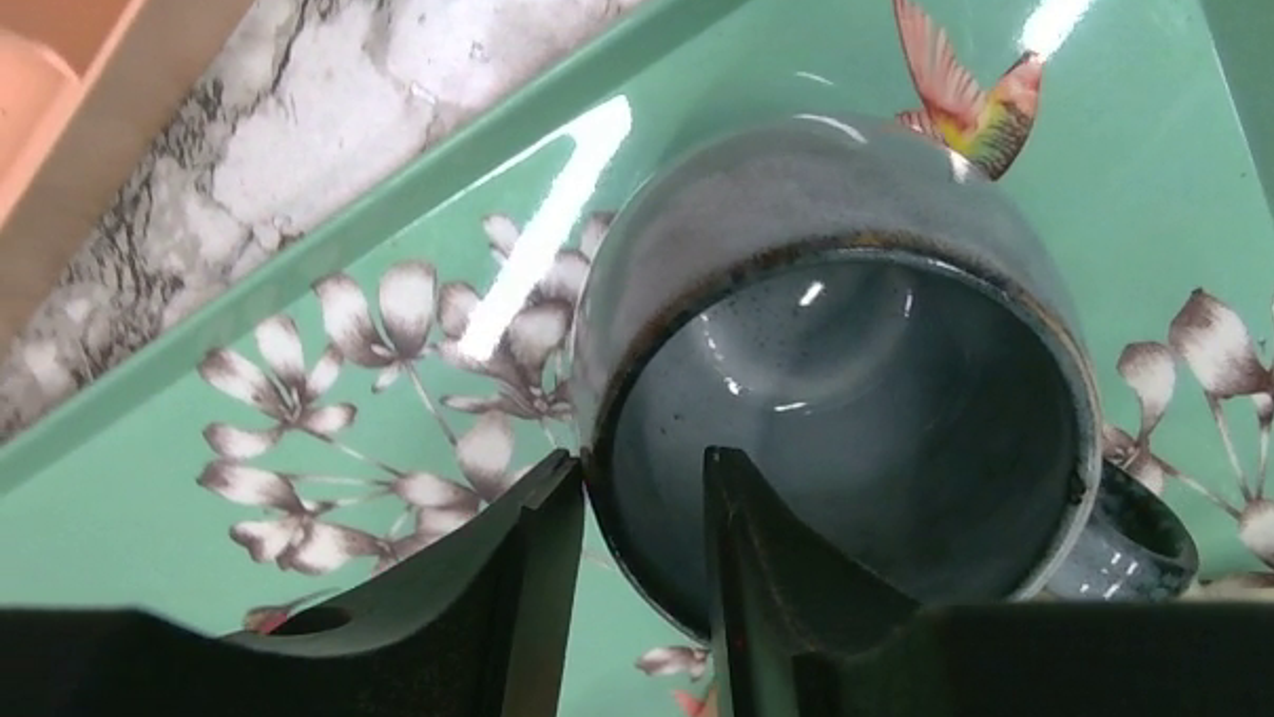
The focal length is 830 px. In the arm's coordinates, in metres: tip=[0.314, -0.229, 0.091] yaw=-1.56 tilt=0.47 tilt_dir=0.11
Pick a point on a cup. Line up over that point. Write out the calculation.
Cup: at (823, 300)
Going straight down, the gripper lands at: (642, 466)
Gap right in the image ≈ 0.037 m
Gap up in the image ≈ 0.016 m
Image right, in the arm's axes = (cos(yaw), sin(yaw)) = (cos(-1.56), sin(-1.56)) = (0.011, -1.000)
Image up, in the arm's axes = (-sin(yaw), cos(yaw)) = (1.000, 0.011)
Move = gap right * image right + gap up * image up = 0.037 * (0.011, -1.000) + 0.016 * (1.000, 0.011) = (0.016, -0.037) m
Goal = tip + move = (0.314, -0.229) + (0.016, -0.037) = (0.330, -0.266) m
Distance to move = sqrt(0.016^2 + (-0.037)^2) = 0.040 m
Lined up already (within 0.02 m)? 0.040 >= 0.02, so no
